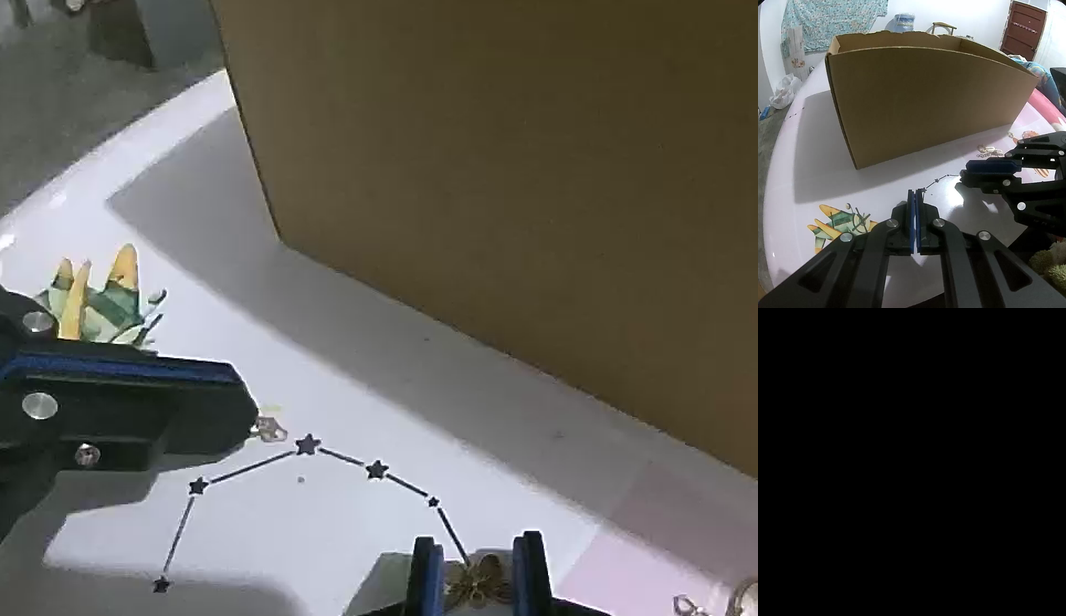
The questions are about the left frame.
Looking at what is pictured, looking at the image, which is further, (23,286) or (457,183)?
(23,286)

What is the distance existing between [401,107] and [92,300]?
12.4 cm

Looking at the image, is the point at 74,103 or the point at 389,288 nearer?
the point at 389,288

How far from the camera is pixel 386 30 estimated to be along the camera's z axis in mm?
111

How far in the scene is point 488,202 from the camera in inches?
4.90

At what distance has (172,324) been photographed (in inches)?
7.27

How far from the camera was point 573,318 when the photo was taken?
13.1 cm

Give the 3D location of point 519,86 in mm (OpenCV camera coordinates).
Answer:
(21, -35, 100)

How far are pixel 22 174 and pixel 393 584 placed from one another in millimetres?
1459

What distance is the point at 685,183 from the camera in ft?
0.296

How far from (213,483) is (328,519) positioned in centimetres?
3.0

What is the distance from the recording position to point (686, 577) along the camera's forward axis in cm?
11.3

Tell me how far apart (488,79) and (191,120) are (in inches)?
7.52

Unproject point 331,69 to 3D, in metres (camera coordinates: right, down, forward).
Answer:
(-0.010, -0.047, 0.129)

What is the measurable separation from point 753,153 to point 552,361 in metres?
0.076

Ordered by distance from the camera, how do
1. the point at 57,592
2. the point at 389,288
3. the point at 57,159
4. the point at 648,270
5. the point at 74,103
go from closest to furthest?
the point at 648,270
the point at 57,592
the point at 389,288
the point at 57,159
the point at 74,103

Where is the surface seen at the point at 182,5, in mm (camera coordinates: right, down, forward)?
(-445, -661, 1337)

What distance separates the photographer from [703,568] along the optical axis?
11.4 cm

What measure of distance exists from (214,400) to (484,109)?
78 mm

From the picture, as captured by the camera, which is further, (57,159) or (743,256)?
(57,159)

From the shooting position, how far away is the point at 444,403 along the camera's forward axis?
0.151m

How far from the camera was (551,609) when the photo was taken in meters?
0.088

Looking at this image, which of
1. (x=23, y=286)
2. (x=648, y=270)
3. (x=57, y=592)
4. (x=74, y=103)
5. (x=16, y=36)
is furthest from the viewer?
(x=16, y=36)
